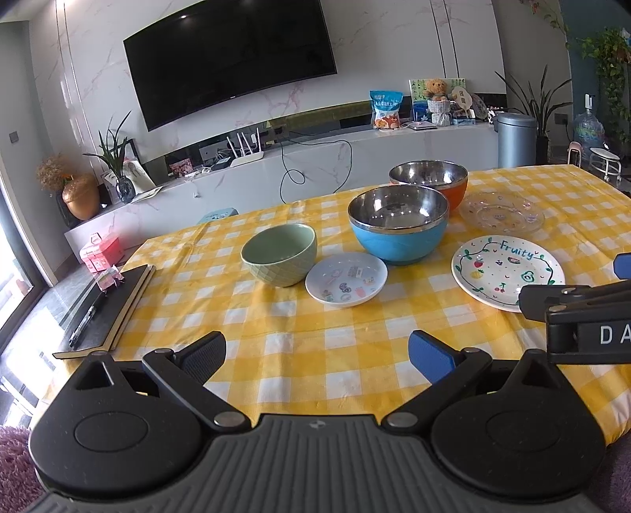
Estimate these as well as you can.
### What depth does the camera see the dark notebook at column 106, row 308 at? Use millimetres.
383 mm

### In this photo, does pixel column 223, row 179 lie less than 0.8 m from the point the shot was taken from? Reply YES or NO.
NO

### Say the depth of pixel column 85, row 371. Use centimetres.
7.2 cm

